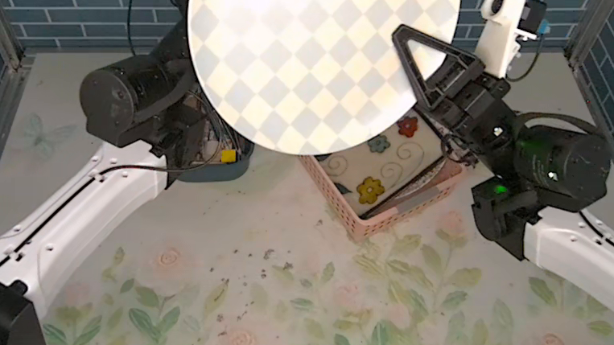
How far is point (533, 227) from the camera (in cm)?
56.7
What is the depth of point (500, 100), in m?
0.53
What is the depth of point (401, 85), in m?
0.56
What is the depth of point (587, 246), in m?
0.54
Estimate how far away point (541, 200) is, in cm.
56.2
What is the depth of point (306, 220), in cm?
98.9
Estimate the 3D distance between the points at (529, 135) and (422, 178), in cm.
41.7
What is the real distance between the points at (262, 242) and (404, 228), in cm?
23.4
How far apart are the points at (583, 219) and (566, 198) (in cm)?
4.4
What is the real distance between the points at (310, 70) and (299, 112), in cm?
4.1
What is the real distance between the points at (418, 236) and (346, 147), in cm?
48.8
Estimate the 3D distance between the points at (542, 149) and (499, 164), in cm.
6.2
